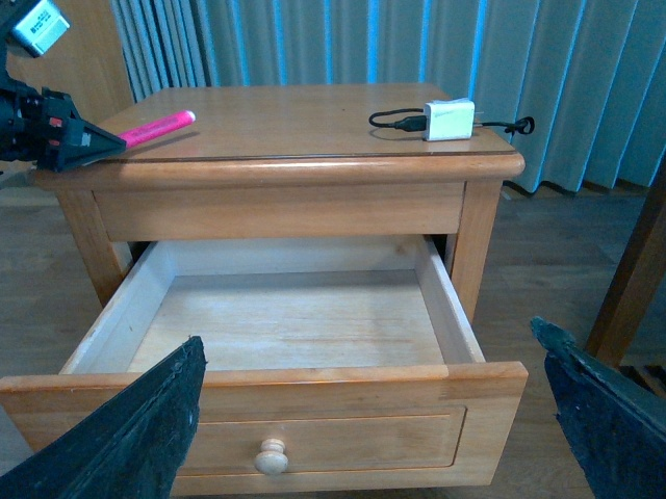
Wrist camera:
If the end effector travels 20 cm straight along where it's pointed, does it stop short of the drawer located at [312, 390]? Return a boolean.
False

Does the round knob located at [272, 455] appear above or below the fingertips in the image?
The round knob located at [272, 455] appears below the fingertips in the image.

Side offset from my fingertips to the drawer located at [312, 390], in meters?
0.023 m to the left, roughly.

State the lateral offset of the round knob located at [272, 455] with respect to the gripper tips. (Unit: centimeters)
About 5.3 cm to the left, I think.

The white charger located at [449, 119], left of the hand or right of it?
I'm going with right.

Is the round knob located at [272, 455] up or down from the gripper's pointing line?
Move the gripper down.

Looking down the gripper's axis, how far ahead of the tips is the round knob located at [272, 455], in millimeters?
108 mm forward.

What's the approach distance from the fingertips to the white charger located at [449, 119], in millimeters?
It's 359 mm.

